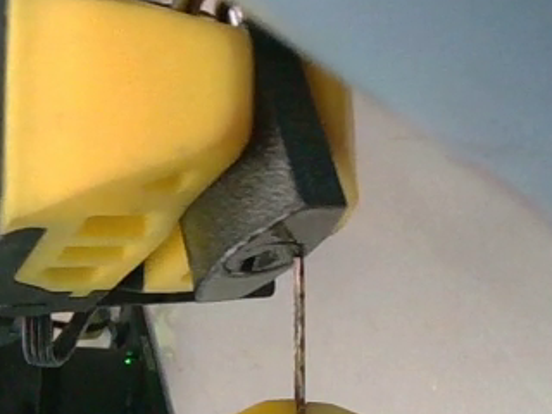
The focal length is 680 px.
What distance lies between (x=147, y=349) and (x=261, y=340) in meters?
0.214

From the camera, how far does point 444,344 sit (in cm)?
20.6

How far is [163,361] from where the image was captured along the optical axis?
0.502 meters

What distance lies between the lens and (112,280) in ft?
0.381

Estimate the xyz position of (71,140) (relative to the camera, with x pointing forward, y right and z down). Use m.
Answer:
(0.086, -0.026, -0.008)

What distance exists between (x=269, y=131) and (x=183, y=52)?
14mm

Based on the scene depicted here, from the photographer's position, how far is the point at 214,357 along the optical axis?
399 mm

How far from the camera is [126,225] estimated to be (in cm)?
9.6

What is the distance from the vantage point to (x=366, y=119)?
0.268 m

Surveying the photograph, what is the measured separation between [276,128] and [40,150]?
31 millimetres

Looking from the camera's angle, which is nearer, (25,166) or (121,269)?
(25,166)

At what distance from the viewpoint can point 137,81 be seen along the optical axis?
3.30 inches

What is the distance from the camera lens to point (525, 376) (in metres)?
0.174

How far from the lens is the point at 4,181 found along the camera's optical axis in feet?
0.289

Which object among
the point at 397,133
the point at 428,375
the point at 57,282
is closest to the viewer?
the point at 57,282

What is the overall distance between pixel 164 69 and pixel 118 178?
15 millimetres

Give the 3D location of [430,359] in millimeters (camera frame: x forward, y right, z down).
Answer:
(211, 48, 48)

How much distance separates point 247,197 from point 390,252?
162 millimetres

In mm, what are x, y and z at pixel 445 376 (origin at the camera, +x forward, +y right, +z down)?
(203, 51, 51)

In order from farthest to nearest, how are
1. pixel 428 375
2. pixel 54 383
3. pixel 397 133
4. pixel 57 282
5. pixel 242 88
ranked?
pixel 54 383
pixel 397 133
pixel 428 375
pixel 57 282
pixel 242 88

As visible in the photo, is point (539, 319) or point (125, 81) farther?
point (539, 319)

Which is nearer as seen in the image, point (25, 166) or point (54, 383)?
point (25, 166)

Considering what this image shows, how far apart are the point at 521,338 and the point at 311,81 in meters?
0.120
